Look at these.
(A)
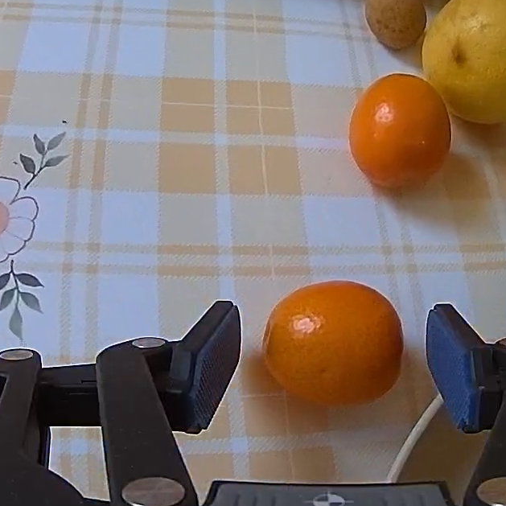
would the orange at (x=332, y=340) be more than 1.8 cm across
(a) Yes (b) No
(a) Yes
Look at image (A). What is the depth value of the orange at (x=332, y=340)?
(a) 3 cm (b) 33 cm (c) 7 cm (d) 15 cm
(d) 15 cm
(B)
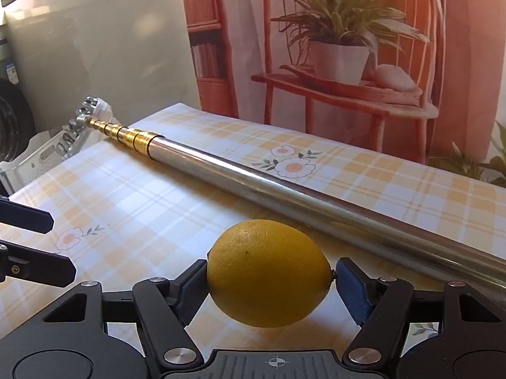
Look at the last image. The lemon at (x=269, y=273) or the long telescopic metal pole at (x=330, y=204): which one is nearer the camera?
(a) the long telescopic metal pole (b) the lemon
(b) the lemon
